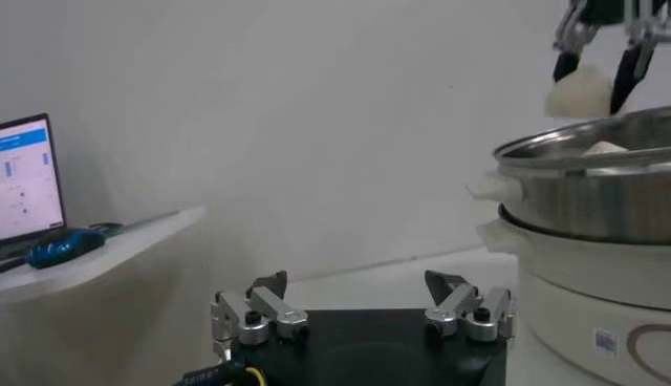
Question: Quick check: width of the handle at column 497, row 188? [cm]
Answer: 5.8

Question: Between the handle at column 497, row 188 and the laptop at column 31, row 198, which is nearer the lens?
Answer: handle

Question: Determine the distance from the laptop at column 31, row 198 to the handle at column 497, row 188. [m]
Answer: 0.869

